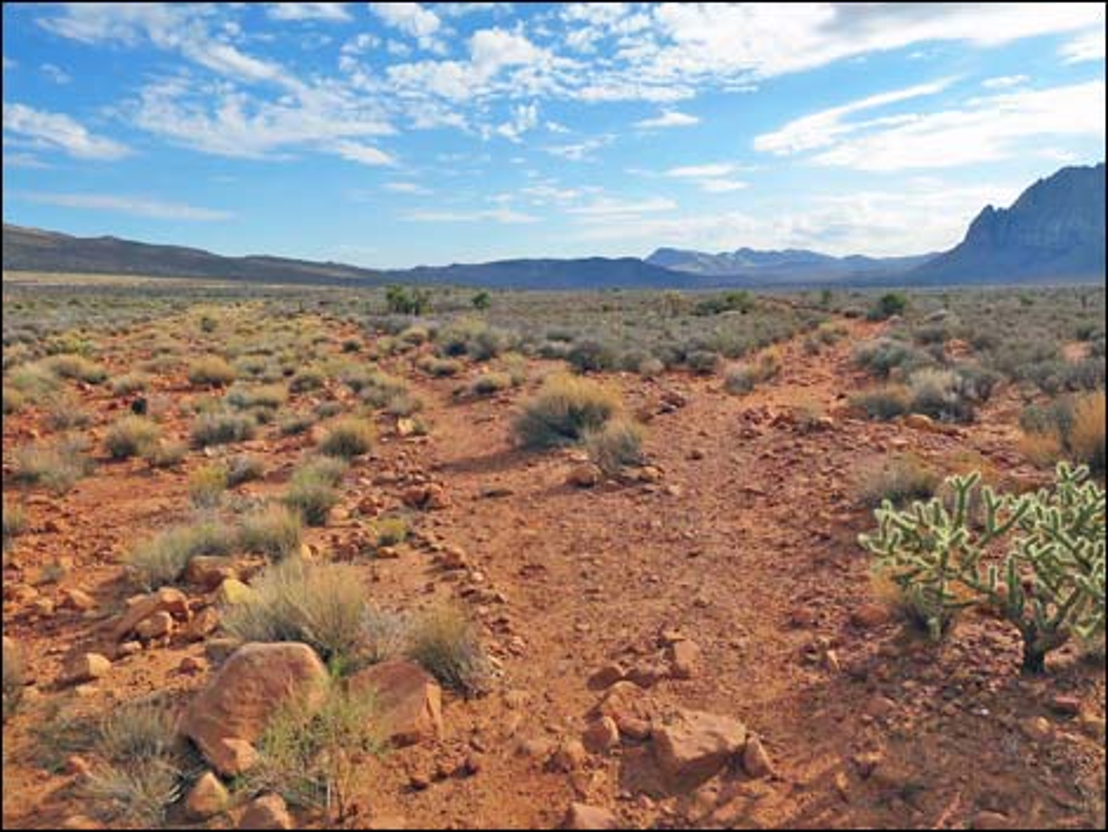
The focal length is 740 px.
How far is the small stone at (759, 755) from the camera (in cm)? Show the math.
Edge pixels: (750, 732), (761, 778)
True size ~ 23.3 cm
Apparent size = sqrt((761 - 750)**2 + (778 - 732)**2) = 47 px
Depth = focal length * true size / apparent size = 740 * 23.3 / 47 = 366.9 cm
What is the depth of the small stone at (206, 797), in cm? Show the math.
Edge pixels: (207, 770), (206, 818)
True size ~ 21.9 cm
Apparent size = sqrt((207 - 206)**2 + (818 - 770)**2) = 48 px
Depth = focal length * true size / apparent size = 740 * 21.9 / 48 = 337.6 cm
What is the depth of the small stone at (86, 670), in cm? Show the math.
Edge pixels: (62, 673), (111, 664)
True size ~ 31.1 cm
Apparent size = sqrt((111 - 62)**2 + (673 - 664)**2) = 50 px
Depth = focal length * true size / apparent size = 740 * 31.1 / 50 = 460.3 cm
